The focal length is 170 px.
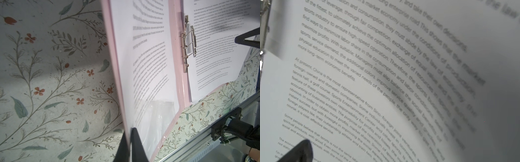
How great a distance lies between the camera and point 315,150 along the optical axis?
19.0 centimetres

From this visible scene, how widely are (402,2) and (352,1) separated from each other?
3.7cm

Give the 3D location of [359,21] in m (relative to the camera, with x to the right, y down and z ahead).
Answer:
(-0.023, -0.041, 0.119)

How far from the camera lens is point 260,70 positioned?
0.544 ft

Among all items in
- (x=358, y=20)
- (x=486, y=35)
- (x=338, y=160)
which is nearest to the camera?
(x=486, y=35)

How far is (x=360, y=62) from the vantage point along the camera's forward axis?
133mm

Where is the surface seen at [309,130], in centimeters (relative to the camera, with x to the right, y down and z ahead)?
(-8.1, 4.5, 18.1)

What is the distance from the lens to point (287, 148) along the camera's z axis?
202 mm

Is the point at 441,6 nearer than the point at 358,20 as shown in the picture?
Yes

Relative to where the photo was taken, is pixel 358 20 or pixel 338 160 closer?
pixel 358 20

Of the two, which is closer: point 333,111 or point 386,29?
point 386,29

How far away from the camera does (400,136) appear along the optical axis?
152 mm

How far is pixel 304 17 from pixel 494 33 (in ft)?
0.455

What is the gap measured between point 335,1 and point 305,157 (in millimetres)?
95

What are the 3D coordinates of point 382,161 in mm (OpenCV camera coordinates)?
(-7, 69, 168)

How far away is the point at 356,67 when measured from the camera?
0.446 ft

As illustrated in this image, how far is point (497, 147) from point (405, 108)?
7.2 cm

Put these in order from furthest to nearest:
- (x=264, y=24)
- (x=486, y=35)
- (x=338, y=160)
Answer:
(x=338, y=160) → (x=264, y=24) → (x=486, y=35)

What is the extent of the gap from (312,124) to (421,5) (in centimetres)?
14.9

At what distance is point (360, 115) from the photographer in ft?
0.508

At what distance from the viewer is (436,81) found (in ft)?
0.401

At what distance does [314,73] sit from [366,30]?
0.210ft

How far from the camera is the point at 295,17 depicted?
133mm
